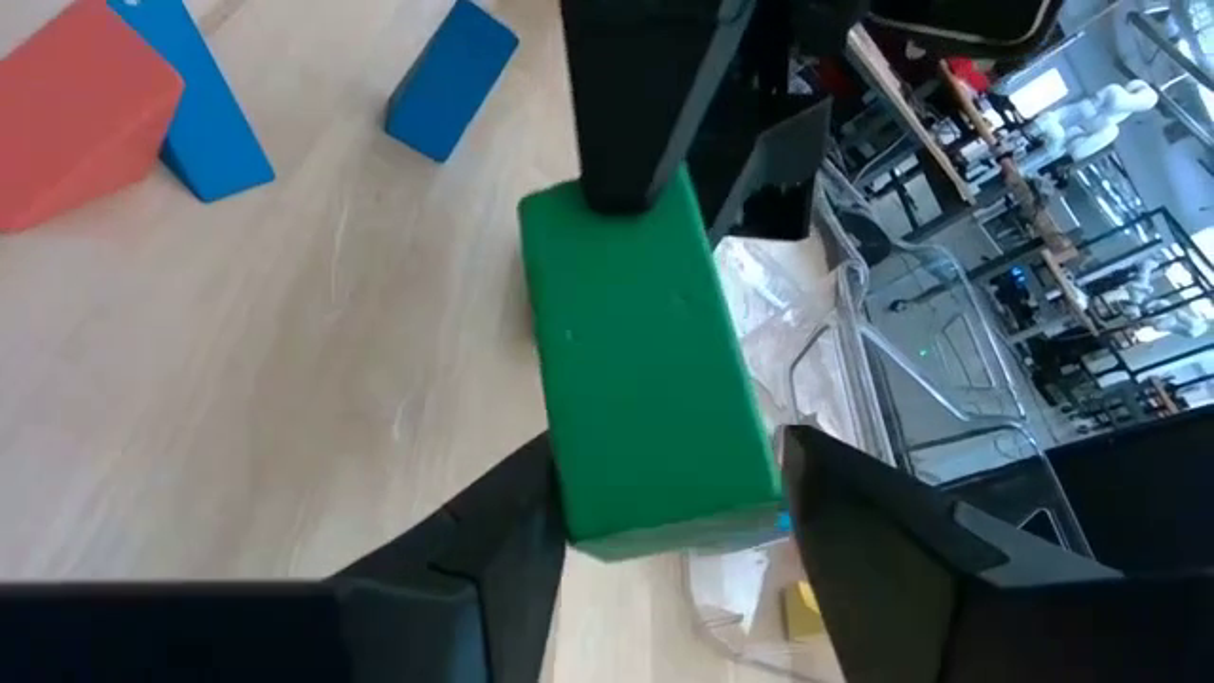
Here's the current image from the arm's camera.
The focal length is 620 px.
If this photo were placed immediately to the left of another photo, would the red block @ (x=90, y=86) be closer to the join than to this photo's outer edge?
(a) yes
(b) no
b
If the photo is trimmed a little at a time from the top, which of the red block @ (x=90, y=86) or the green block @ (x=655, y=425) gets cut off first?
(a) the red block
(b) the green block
a
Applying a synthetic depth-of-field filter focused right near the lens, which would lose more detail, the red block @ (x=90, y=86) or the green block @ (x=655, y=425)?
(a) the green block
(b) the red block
b
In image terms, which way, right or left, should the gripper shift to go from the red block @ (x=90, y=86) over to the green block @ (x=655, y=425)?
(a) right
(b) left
a
